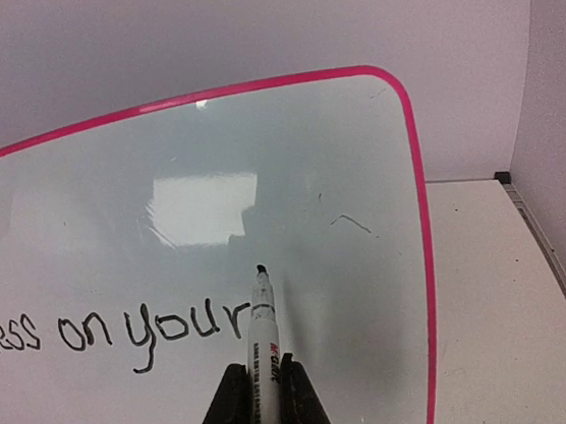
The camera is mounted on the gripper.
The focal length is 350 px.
Please estimate how far the board located at column 351, row 150 lies from the white marker located at column 263, row 354.
Looks like 13 cm.
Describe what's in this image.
A black gripper holds a white marker up to a pink-edged whiteboard with black handwriting on it, with plain pale surfaces behind.
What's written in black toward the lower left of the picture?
handwritten words, including "on your"
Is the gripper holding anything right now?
Yes, it's holding a white marker with a black tip.
Which is further into the scene, the white marker located at column 263, row 354 or the board located at column 351, row 150?
The board, it's more distant.
